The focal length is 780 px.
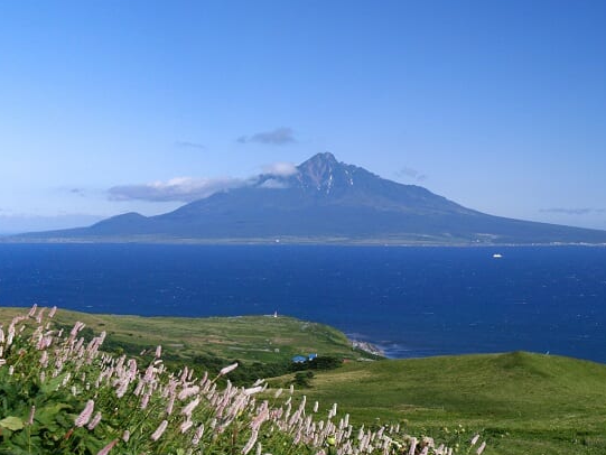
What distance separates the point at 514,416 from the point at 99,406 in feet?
112

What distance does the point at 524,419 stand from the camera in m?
35.5

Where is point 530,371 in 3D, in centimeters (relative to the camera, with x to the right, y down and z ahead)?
(1434, 916, 4958)

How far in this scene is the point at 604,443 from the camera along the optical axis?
1056 inches

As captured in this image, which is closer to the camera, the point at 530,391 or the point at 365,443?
the point at 365,443

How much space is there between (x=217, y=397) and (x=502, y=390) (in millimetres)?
41032

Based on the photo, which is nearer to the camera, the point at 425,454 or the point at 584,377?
the point at 425,454

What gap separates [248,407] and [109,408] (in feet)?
10.4

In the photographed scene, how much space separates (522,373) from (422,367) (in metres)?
9.06

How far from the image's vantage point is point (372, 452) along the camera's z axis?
319 inches

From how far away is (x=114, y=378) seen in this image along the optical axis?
7.81 meters

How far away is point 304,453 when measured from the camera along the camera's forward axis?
7.60 m

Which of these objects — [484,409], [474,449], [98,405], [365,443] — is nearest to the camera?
[98,405]

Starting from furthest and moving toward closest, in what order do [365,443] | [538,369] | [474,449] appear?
[538,369]
[474,449]
[365,443]

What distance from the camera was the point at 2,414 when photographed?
4613 mm

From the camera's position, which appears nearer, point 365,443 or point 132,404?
point 132,404

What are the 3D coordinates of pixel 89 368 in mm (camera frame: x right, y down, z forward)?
(-2074, 1363, 7376)

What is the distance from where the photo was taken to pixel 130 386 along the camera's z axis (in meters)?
7.55

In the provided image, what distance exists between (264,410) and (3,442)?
131 inches

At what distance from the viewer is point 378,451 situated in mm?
8271

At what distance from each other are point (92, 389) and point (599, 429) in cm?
2742

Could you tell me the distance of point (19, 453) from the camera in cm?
390

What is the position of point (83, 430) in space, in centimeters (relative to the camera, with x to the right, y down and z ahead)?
(-133, 123, 459)
